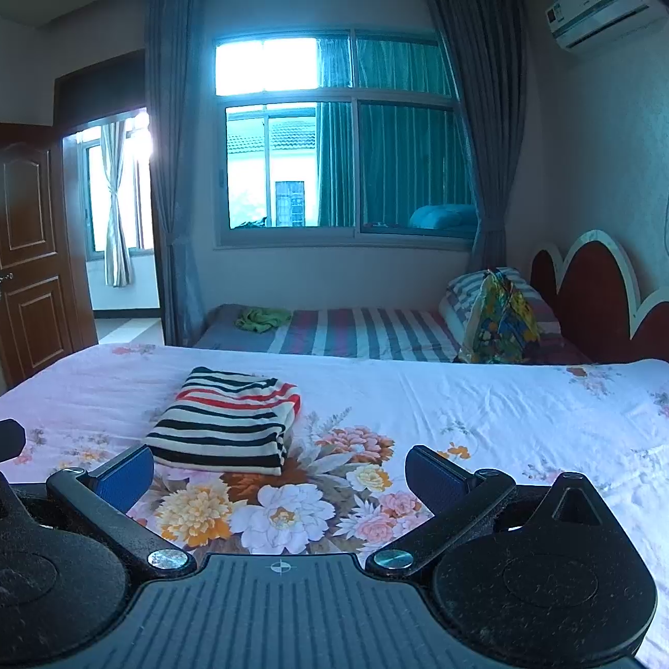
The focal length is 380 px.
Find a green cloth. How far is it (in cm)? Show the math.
Pixel: (257, 319)
Edge pixels: (236, 320), (289, 320)
Apparent size = 289 - 236 = 53 px
True size ≈ 30.1 cm
Distance from the camera = focal length · true size / apparent size = 380 · 30.1 / 53 = 215.8 cm
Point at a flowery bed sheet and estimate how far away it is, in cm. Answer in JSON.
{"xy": [100, 403], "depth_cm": 69.5}
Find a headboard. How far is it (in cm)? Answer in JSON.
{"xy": [591, 288], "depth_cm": 138.9}
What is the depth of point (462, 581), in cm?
4.8
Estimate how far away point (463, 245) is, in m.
2.092
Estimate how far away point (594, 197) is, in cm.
132.4
